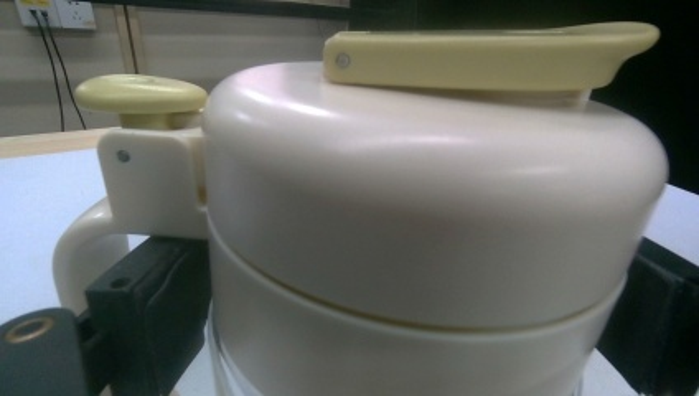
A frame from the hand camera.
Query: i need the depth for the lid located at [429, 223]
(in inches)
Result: ~1.7 inches
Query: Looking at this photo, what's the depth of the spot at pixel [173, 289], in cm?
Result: ~6.7 centimetres
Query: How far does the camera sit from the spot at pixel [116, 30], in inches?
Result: ~45.2 inches
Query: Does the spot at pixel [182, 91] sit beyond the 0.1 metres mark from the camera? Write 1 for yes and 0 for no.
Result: 0
